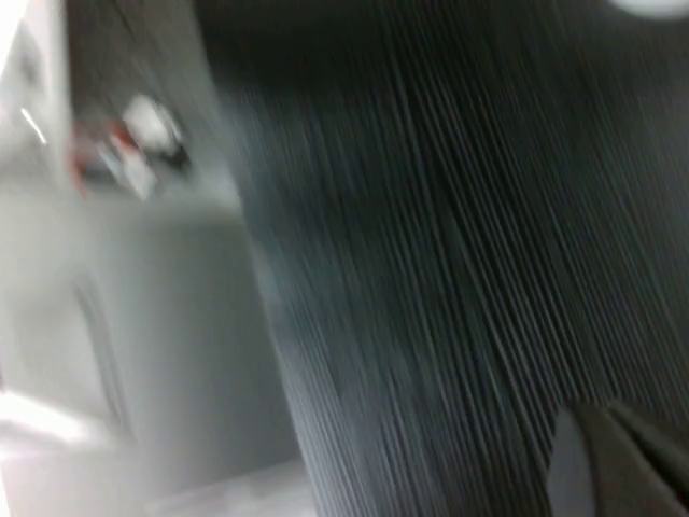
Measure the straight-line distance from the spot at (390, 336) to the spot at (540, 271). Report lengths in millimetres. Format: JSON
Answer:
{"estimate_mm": 97}
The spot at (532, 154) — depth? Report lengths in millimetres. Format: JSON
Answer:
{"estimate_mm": 402}
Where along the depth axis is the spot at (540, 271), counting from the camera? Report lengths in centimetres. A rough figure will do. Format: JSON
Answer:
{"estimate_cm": 39}
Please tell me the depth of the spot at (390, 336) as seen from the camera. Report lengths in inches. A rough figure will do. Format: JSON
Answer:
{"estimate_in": 16}
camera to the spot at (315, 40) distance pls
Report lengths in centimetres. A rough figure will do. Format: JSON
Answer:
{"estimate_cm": 44}
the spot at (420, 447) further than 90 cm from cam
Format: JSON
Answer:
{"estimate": false}
